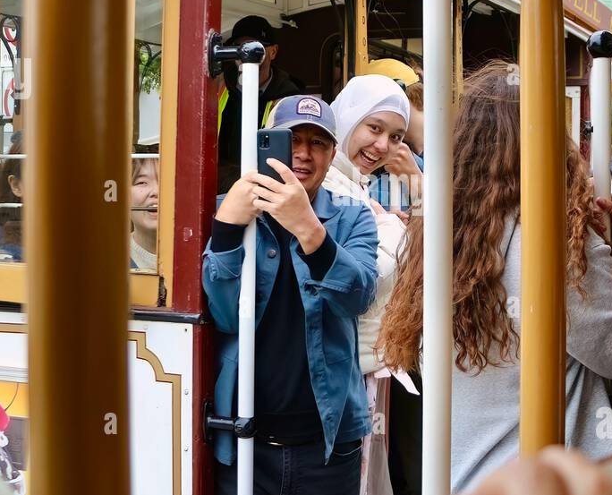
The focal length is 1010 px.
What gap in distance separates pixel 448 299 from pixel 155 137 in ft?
6.83

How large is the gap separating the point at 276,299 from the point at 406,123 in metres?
1.09

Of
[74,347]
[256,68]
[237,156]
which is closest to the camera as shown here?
[74,347]

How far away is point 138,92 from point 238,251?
661 mm

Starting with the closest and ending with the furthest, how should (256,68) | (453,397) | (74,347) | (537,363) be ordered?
1. (74,347)
2. (537,363)
3. (453,397)
4. (256,68)

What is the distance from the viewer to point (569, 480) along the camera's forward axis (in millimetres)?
532

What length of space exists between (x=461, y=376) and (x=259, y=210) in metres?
0.98

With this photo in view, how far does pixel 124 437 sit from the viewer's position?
0.62 meters

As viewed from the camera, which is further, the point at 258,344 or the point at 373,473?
the point at 373,473

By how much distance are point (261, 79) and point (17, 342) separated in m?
1.68

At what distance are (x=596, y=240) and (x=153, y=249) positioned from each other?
146 cm

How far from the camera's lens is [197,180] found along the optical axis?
306 centimetres

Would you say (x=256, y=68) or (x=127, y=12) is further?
(x=256, y=68)

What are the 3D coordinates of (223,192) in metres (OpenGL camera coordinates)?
(-0.27, 0.18, -3.37)

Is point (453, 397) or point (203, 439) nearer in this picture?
point (453, 397)

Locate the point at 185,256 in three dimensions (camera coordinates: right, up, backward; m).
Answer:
(-0.36, -0.03, -3.04)

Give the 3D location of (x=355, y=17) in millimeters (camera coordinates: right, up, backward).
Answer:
(202, 932, -4074)

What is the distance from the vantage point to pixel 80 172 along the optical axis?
1.85 feet

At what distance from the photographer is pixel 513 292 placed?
2075mm

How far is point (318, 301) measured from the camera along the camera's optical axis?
2949mm

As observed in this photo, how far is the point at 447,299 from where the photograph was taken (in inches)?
49.2

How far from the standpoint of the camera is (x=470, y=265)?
6.89 ft

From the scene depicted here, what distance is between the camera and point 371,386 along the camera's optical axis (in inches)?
142
